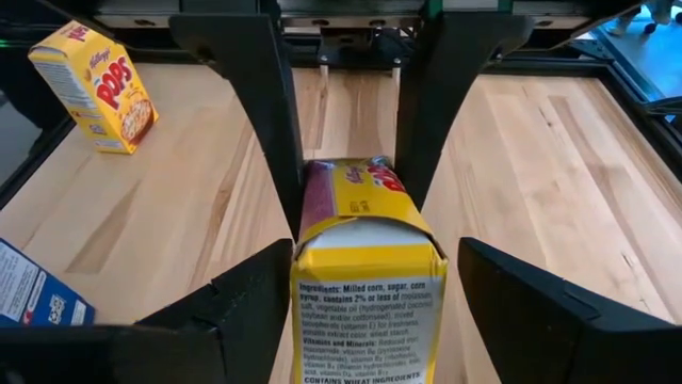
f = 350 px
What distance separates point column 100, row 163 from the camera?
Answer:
Approx. 39.4 centimeters
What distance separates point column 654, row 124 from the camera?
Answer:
Approx. 42.7 centimeters
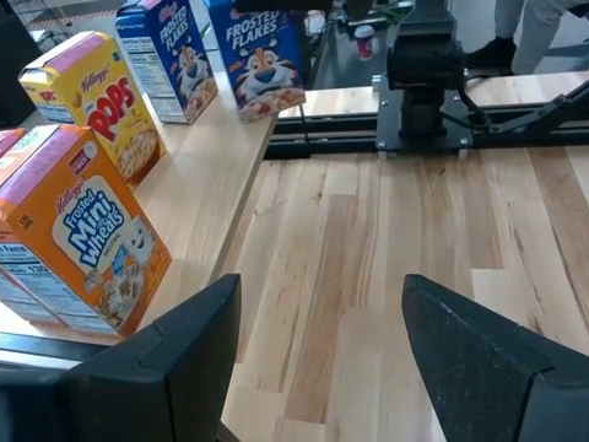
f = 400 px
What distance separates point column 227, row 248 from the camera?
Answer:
Approx. 31.6 centimeters
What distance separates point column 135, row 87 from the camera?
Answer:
Approx. 36.2 centimeters
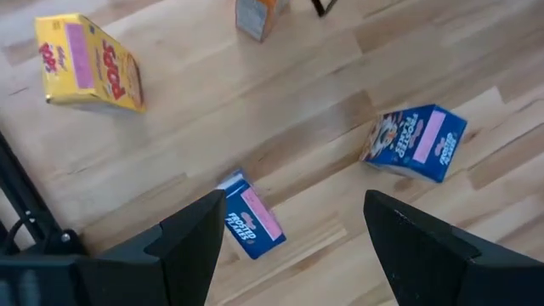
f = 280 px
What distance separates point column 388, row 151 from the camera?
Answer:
Approx. 32.9 centimeters
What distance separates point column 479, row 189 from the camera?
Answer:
Approx. 42.9 centimeters
